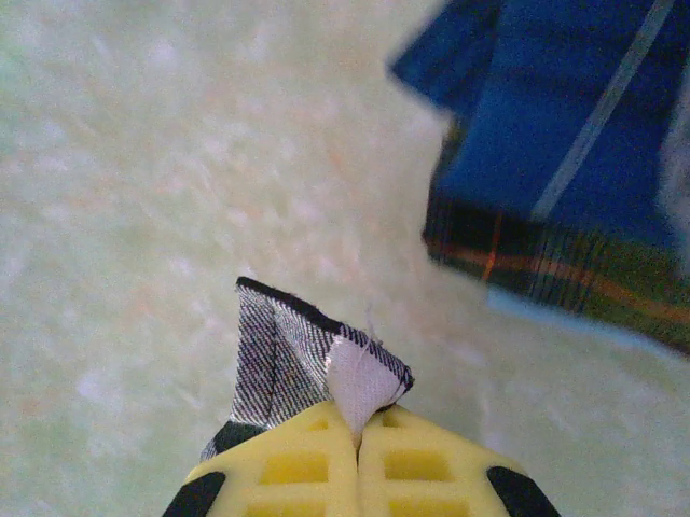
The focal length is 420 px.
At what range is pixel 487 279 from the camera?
0.142m

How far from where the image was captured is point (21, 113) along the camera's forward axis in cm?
29.7

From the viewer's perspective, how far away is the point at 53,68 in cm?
29.9

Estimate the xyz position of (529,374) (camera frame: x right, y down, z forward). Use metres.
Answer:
(0.090, 0.057, 0.208)

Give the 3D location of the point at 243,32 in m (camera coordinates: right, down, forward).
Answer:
(-0.069, -0.149, 0.274)

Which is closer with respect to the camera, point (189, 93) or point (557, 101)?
point (557, 101)

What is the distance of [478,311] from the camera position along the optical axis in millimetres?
217

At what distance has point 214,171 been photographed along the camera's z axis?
0.853 feet

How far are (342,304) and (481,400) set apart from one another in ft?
0.284

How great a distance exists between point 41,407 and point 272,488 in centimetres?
26.9

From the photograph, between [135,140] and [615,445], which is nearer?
[615,445]

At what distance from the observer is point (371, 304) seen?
22.8 centimetres

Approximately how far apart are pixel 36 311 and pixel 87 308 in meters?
0.038

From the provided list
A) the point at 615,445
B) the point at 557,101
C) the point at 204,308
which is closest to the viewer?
the point at 557,101

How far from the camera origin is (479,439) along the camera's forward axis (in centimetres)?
20.6

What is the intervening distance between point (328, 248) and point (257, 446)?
6.75 inches

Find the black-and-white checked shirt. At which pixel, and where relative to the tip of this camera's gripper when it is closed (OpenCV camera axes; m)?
[275, 361], offset (-0.021, -0.009, 0.020)

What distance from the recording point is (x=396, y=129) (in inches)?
9.56
